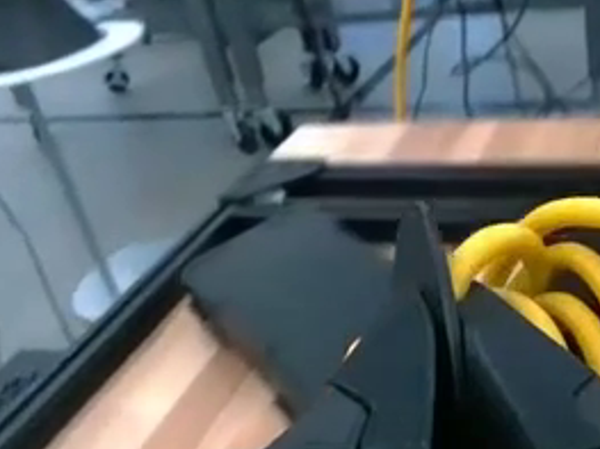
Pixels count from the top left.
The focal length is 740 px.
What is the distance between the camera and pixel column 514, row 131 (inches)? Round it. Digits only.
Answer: 22
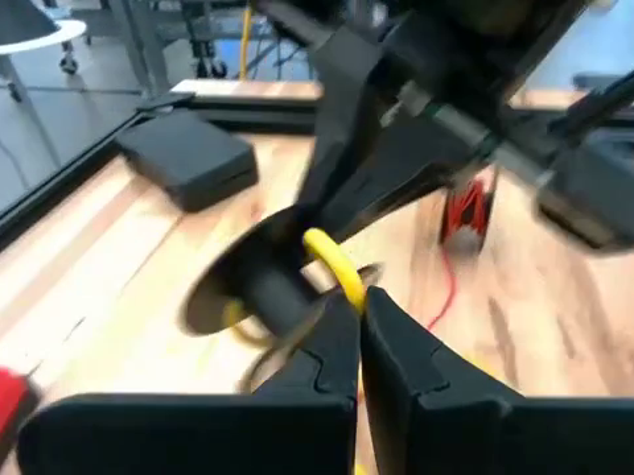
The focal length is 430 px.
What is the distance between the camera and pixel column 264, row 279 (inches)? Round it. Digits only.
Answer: 6
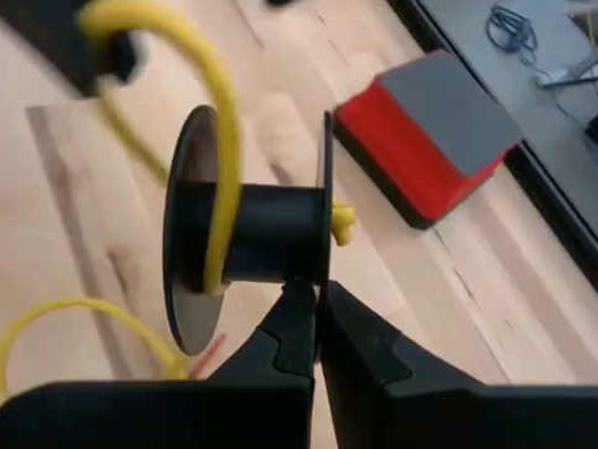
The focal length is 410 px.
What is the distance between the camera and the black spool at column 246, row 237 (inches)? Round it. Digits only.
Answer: 4
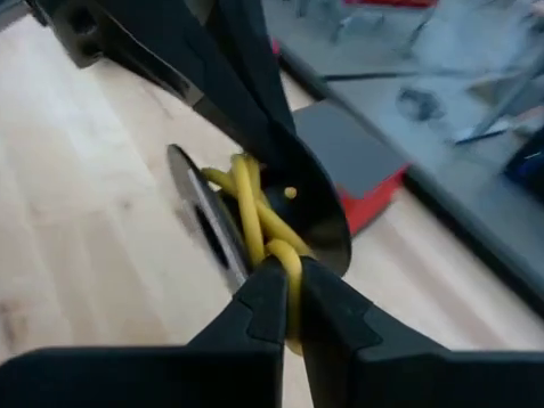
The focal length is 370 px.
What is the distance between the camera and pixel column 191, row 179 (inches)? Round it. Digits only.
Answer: 5
